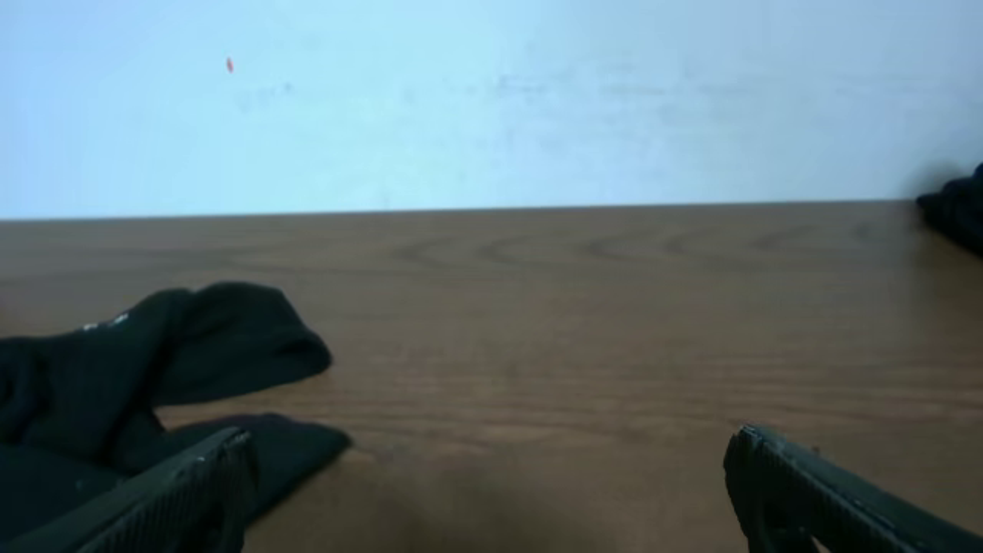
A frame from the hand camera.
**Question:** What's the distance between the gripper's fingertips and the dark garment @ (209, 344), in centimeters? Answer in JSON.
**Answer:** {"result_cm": 34.1}

